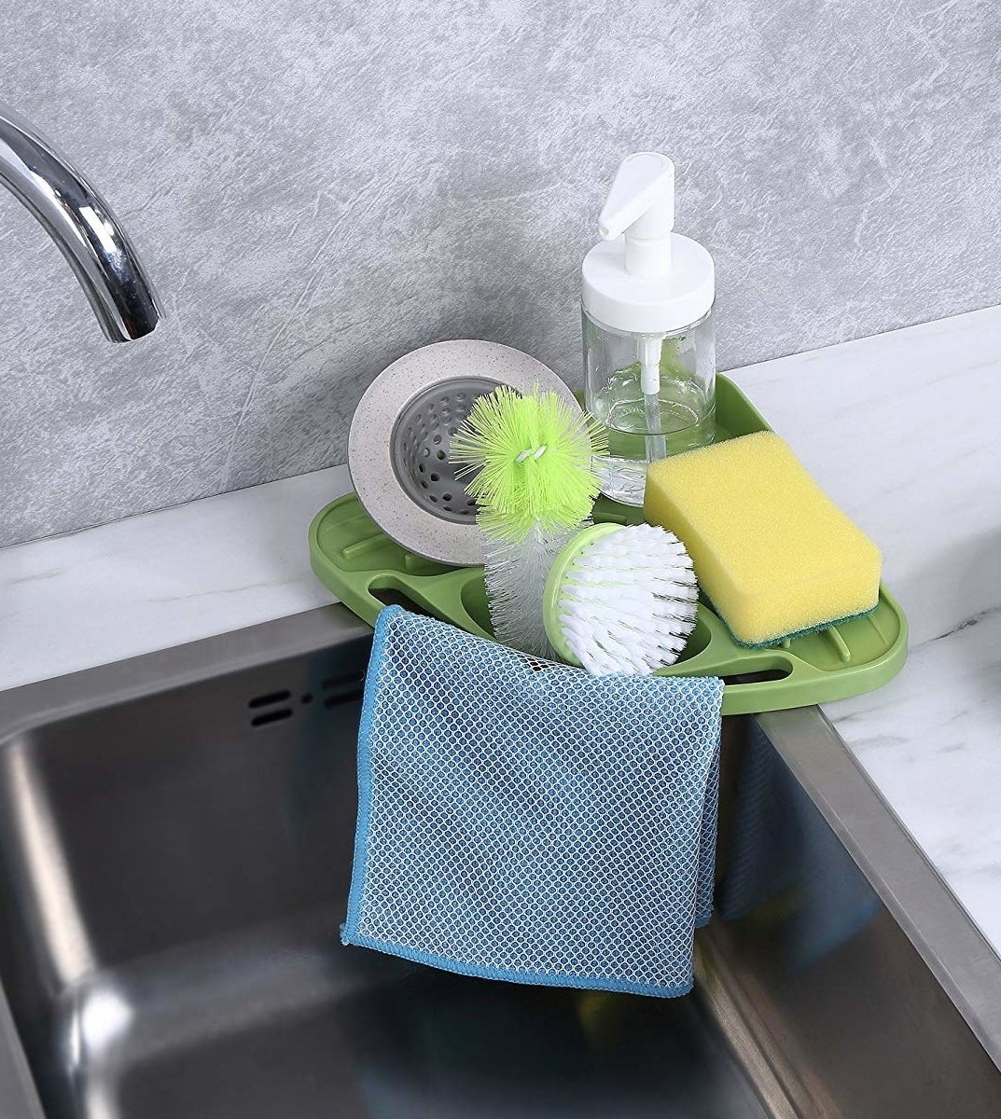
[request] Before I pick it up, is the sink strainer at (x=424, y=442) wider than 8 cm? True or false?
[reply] true
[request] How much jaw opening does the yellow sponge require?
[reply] 7.1 cm
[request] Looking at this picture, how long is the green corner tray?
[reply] 28.3 cm
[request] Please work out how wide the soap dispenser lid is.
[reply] 5.7 cm
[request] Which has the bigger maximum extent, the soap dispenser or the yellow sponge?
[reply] the soap dispenser
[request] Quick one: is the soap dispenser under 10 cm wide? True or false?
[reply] true
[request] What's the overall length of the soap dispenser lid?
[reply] 8.4 cm
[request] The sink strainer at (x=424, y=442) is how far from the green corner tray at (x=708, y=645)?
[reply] 18.1 cm
